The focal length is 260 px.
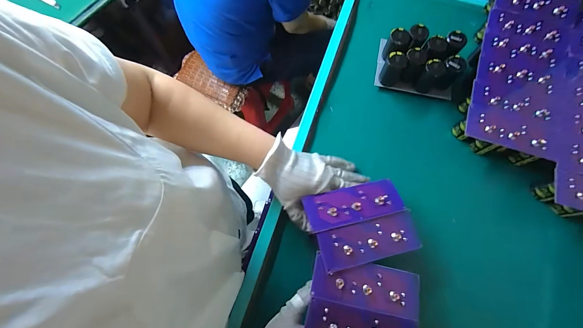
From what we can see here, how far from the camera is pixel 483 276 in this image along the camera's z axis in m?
0.447

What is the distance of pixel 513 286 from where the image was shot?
429mm

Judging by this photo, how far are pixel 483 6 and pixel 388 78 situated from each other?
0.278 m

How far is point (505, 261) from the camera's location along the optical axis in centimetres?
44.4

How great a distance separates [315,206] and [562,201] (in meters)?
0.371

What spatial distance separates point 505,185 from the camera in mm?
460

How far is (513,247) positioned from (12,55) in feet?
2.131

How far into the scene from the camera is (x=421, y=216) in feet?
1.674

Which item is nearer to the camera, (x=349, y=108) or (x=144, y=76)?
(x=144, y=76)

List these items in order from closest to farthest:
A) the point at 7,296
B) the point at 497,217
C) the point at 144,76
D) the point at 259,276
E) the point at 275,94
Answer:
1. the point at 7,296
2. the point at 144,76
3. the point at 259,276
4. the point at 497,217
5. the point at 275,94

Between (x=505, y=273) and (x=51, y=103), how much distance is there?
24.26 inches

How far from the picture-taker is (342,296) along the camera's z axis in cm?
32.9

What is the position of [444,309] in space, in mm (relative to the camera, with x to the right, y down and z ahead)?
(255, 241, 438)

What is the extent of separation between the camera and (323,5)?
127.5 cm

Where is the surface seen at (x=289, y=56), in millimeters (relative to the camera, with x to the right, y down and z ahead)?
(-9, -406, 1001)

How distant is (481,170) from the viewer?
0.476m

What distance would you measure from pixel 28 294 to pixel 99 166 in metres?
0.078

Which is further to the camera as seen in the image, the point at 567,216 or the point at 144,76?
the point at 567,216

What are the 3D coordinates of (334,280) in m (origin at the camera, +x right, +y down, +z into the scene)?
(0.055, 0.147, 0.333)

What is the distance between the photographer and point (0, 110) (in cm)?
14.7

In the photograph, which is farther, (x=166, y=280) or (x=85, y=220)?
(x=166, y=280)

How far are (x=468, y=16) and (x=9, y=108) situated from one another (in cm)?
71.3

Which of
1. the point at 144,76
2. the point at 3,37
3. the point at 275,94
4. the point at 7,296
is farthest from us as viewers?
the point at 275,94
